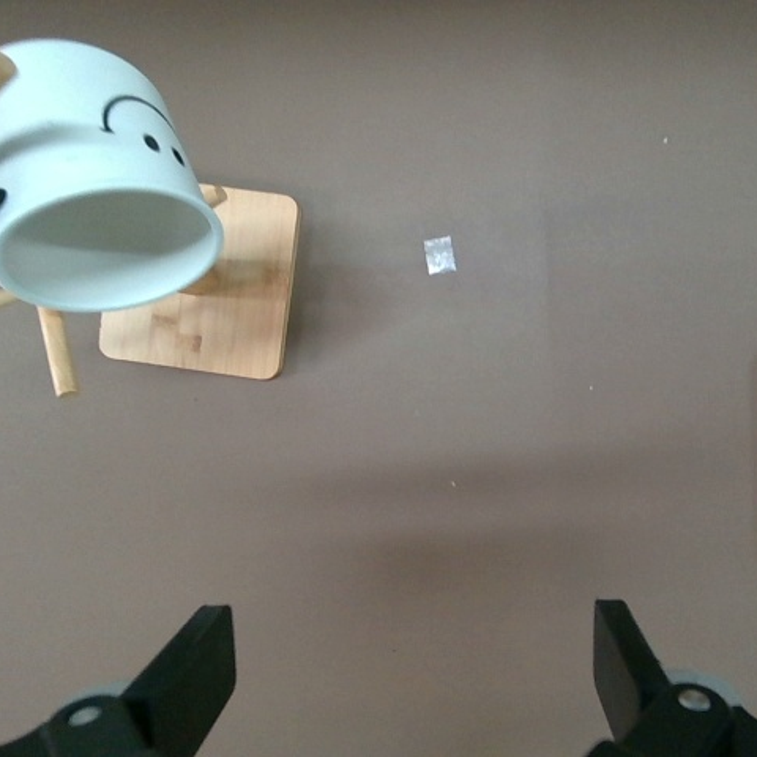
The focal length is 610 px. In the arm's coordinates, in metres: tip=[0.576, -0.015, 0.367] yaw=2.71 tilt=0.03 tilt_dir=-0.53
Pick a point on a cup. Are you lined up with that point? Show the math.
Cup: at (84, 190)
Where the gripper would land: (459, 419)
Gap right in the picture ≈ -0.134 m
Gap up in the picture ≈ 0.134 m
Picture right, in the arm's axes = (cos(yaw), sin(yaw)) = (cos(2.71), sin(2.71)) = (-0.908, 0.418)
Picture up, in the arm's axes = (-sin(yaw), cos(yaw)) = (-0.418, -0.908)
Move = gap right · picture right + gap up · picture up = -0.134 · (-0.908, 0.418) + 0.134 · (-0.418, -0.908) = (0.066, -0.178) m
Goal = tip + move = (0.576, -0.015) + (0.066, -0.178) = (0.642, -0.193) m
Length of the move = √(0.066² + (-0.178)²) = 0.190 m
Lined up (within 0.02 m)? 0.190 ≥ 0.02, so no
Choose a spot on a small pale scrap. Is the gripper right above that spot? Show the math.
Small pale scrap: at (439, 251)
Where the gripper would land: (459, 419)
Gap right in the picture ≈ -0.015 m
Gap up in the picture ≈ 0.146 m
Picture right, in the arm's axes = (cos(yaw), sin(yaw)) = (cos(2.71), sin(2.71)) = (-0.908, 0.418)
Picture up, in the arm's axes = (-sin(yaw), cos(yaw)) = (-0.418, -0.908)
Move = gap right · picture right + gap up · picture up = -0.015 · (-0.908, 0.418) + 0.146 · (-0.418, -0.908) = (-0.047, -0.139) m
Goal = tip + move = (0.576, -0.015) + (-0.047, -0.139) = (0.529, -0.154) m
Length of the move = √((-0.047)² + (-0.139)²) = 0.147 m
Lined up (within 0.02 m)? 0.147 ≥ 0.02, so no
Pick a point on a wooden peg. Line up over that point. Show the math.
Wooden peg: at (52, 327)
Where the gripper would land: (459, 419)
Gap right in the picture ≈ -0.195 m
Gap up in the picture ≈ 0.083 m
Picture right, in the arm's axes = (cos(yaw), sin(yaw)) = (cos(2.71), sin(2.71)) = (-0.908, 0.418)
Picture up, in the arm's axes = (-sin(yaw), cos(yaw)) = (-0.418, -0.908)
Move = gap right · picture right + gap up · picture up = -0.195 · (-0.908, 0.418) + 0.083 · (-0.418, -0.908) = (0.142, -0.157) m
Goal = tip + move = (0.576, -0.015) + (0.142, -0.157) = (0.718, -0.172) m
Length of the move = √(0.142² + (-0.157)²) = 0.212 m
Lined up before the move (within 0.02 m)? 0.212 ≥ 0.02, so no
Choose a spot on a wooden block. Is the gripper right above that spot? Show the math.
Wooden block: at (224, 330)
Where the gripper would land: (459, 419)
Gap right in the picture ≈ -0.203 m
Gap up in the picture ≈ 0.083 m
Picture right, in the arm's axes = (cos(yaw), sin(yaw)) = (cos(2.71), sin(2.71)) = (-0.908, 0.418)
Picture up, in the arm's axes = (-sin(yaw), cos(yaw)) = (-0.418, -0.908)
Move = gap right · picture right + gap up · picture up = -0.203 · (-0.908, 0.418) + 0.083 · (-0.418, -0.908) = (0.150, -0.160) m
Goal = tip + move = (0.576, -0.015) + (0.150, -0.160) = (0.726, -0.175) m
Length of the move = √(0.150² + (-0.160)²) = 0.219 m
Lined up (within 0.02 m)? 0.219 ≥ 0.02, so no
